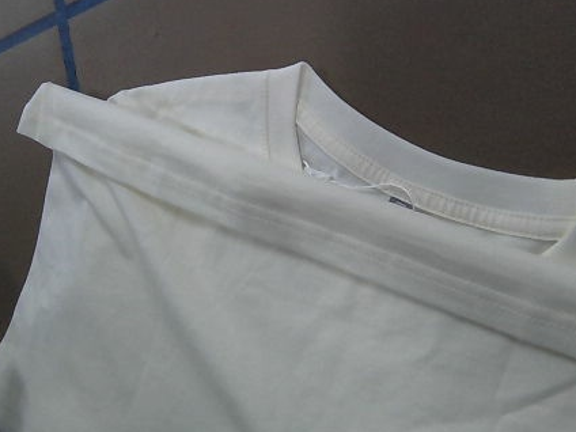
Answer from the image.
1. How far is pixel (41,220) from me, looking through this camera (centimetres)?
45.0
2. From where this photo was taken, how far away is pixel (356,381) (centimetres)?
33.8
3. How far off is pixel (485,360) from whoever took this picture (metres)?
0.306
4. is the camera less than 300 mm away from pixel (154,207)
no
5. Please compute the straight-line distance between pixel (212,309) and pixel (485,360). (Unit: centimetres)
16.3
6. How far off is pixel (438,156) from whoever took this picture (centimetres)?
31.3
